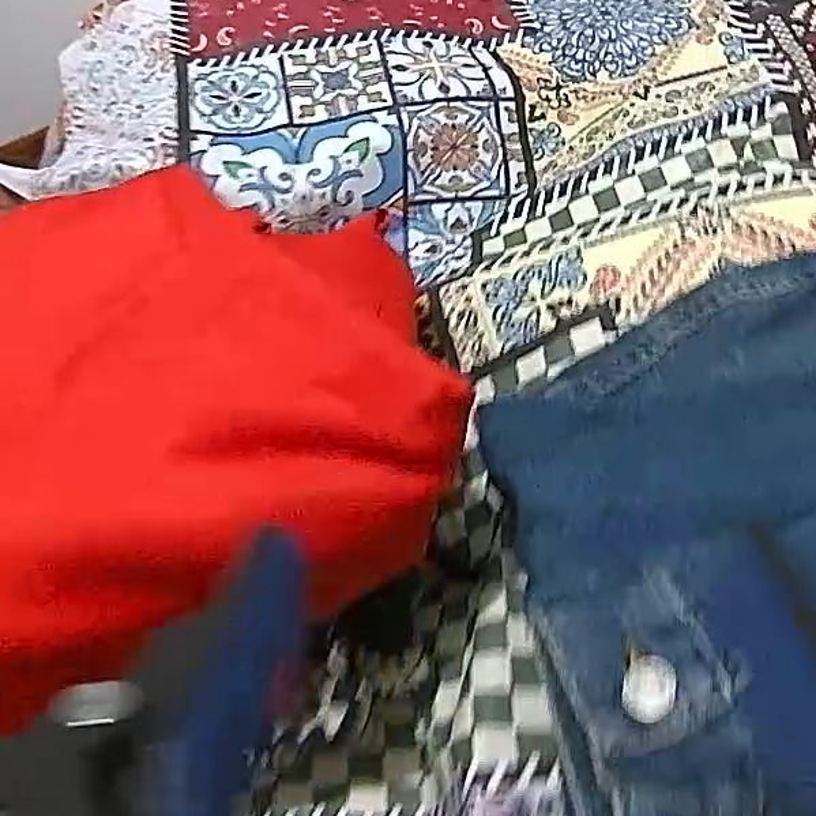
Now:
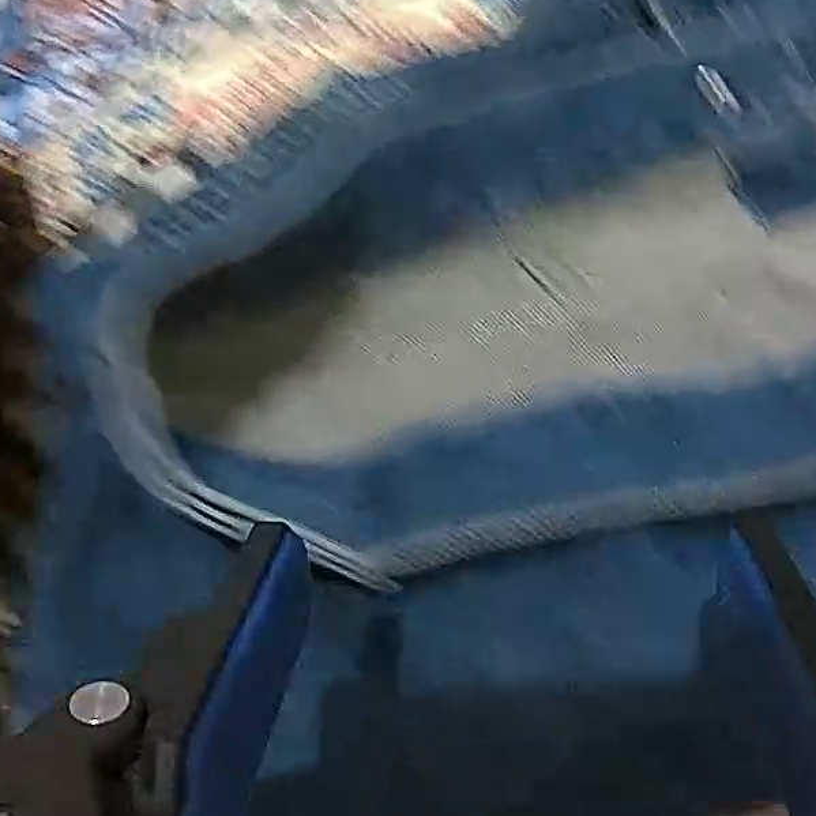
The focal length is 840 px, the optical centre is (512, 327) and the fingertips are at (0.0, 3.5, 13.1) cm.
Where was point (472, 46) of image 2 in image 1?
out of view
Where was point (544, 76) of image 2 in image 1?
out of view
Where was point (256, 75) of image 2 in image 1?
[649, 249]
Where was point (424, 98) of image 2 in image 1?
[798, 291]
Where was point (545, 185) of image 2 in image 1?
out of view
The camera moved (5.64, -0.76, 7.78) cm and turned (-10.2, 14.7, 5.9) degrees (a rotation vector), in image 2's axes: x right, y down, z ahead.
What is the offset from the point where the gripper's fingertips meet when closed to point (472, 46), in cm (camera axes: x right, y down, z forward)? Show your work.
Match in image 1: out of view, so can't triangulate
Depth by eye ≈ 27.4 cm
Right of the camera ≈ -1.4 cm
Down from the camera ≈ -9.5 cm
Offset = (right, down, depth) − fingertips = (-1.4, -9.5, 27.4) − (0.0, 3.5, 13.1) = (-1.4, -13.0, 14.3) cm
If I closed now, would that point be between the fingertips? no
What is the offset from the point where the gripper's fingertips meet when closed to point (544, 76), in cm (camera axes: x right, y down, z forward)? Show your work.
Match in image 1: out of view, so can't triangulate
Depth by eye ≈ 25.9 cm
Right of the camera ≈ 1.0 cm
Down from the camera ≈ -8.0 cm
Offset = (right, down, depth) − fingertips = (1.0, -8.0, 25.9) − (0.0, 3.5, 13.1) = (1.0, -11.5, 12.8) cm
If I closed now, would that point be between the fingertips? no
